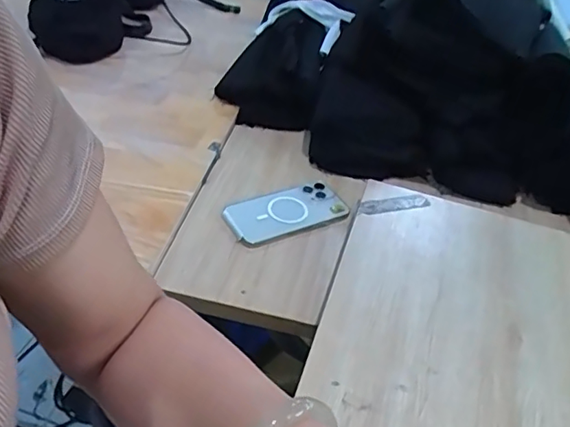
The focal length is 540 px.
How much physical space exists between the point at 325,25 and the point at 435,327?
0.596m

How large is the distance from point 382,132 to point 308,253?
0.237 meters

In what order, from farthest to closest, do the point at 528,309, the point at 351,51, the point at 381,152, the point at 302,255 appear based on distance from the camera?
the point at 351,51 > the point at 381,152 > the point at 302,255 > the point at 528,309

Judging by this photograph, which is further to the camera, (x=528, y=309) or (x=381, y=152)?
(x=381, y=152)

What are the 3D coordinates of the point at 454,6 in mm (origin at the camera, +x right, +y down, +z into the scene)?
(233, -283, 735)

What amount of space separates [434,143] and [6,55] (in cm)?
67.9

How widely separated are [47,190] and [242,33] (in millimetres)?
949

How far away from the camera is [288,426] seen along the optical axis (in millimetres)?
260

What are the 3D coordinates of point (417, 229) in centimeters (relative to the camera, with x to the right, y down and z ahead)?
(16.4, 2.0, 66.3)

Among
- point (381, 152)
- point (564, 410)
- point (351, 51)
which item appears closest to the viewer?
point (564, 410)

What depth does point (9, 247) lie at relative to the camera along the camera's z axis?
248 mm

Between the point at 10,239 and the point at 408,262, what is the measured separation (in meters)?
0.463

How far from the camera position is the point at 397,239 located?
653mm

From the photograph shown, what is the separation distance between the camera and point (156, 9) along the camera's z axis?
112.2cm

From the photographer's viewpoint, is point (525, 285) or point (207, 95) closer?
point (525, 285)

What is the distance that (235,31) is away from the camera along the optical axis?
1.138 m

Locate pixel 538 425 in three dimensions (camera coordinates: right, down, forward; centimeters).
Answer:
(22.3, 18.6, 47.2)

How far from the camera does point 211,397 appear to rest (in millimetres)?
295

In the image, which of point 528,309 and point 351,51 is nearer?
point 528,309

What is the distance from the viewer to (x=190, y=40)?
1.058m

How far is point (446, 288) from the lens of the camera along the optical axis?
0.588m

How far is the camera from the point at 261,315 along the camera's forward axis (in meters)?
0.586

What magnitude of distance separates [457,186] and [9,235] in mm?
686
